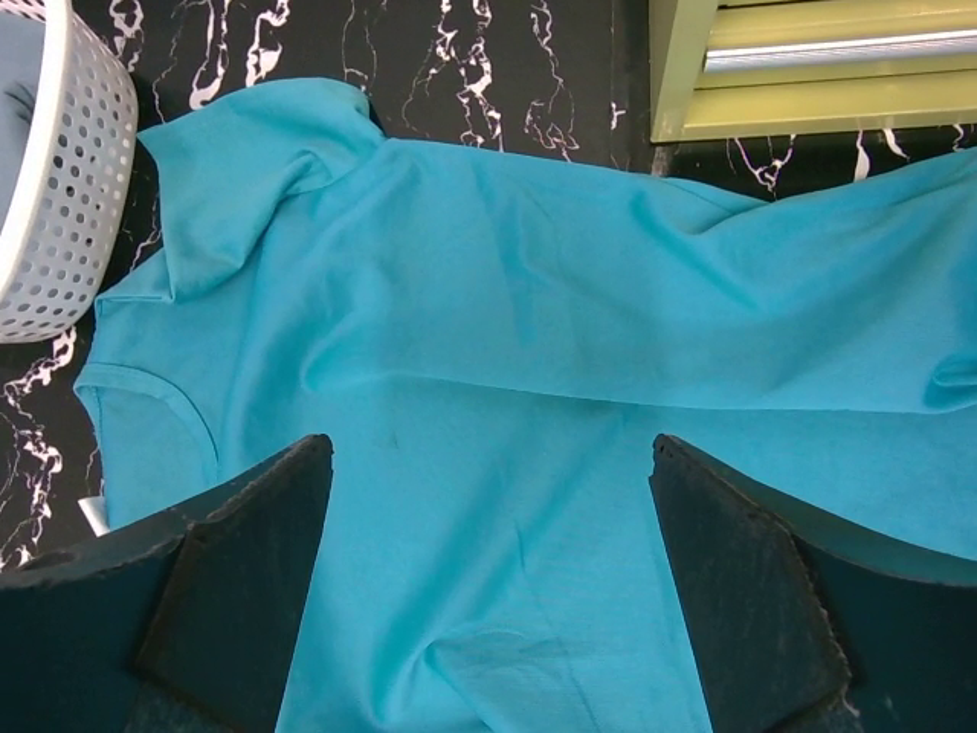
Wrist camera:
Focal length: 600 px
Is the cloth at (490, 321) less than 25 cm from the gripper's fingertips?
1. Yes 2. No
1
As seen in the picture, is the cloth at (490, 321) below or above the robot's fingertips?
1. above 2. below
1
